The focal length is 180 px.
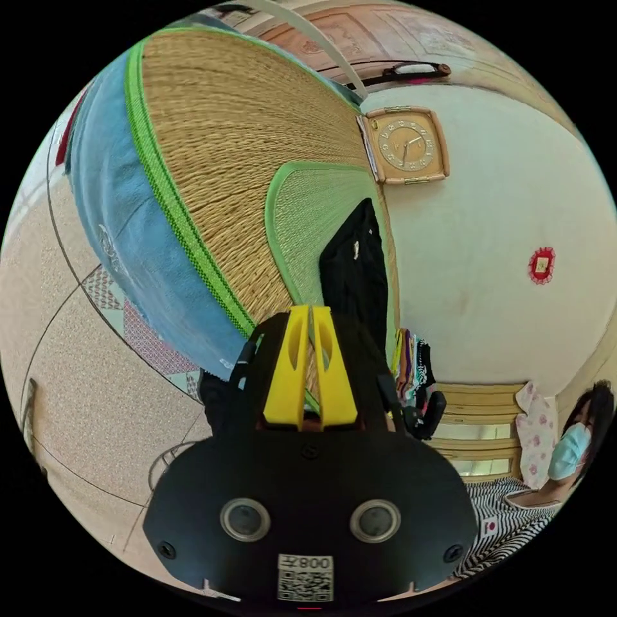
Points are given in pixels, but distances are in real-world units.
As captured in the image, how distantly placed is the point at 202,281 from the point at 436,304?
5.588 feet

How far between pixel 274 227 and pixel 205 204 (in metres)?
0.10

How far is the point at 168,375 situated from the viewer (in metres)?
0.61

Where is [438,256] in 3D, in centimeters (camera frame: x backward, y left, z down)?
(-108.4, -93.5, -41.5)

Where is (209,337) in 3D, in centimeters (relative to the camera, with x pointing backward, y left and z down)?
(-19.9, 12.3, 2.8)

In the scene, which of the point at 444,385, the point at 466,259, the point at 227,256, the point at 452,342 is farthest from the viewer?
the point at 444,385

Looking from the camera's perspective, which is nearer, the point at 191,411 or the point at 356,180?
the point at 356,180

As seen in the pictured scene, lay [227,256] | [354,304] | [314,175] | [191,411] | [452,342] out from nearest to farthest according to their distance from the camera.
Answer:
[227,256] < [314,175] < [354,304] < [191,411] < [452,342]

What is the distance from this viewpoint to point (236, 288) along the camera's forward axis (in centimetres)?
17.2

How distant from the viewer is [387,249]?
95.7 cm

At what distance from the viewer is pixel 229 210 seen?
0.502ft

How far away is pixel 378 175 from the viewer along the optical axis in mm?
787

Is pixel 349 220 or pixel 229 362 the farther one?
pixel 349 220

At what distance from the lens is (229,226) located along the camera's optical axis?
0.518ft

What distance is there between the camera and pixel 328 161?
1.129ft

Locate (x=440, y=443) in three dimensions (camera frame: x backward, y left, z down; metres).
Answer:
(-1.494, -1.580, 1.567)

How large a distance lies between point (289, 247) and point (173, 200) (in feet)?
0.52

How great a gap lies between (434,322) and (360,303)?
1457 mm

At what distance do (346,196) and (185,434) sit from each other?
1.20 m

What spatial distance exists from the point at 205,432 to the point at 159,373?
1.366 feet

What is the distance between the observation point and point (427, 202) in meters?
0.88

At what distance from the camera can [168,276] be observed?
14.3 cm

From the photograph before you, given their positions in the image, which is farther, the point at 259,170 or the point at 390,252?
the point at 390,252
